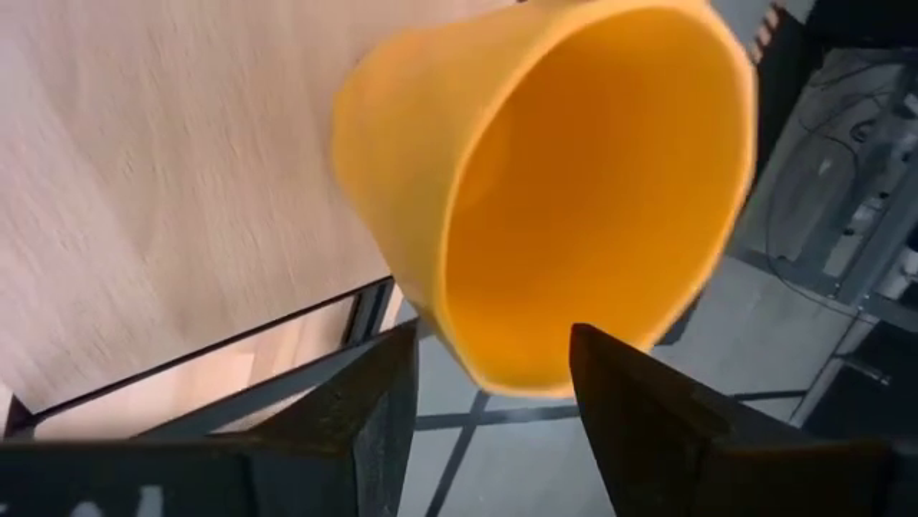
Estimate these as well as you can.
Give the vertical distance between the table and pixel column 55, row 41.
0.0 cm.
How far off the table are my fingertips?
9.9 cm.
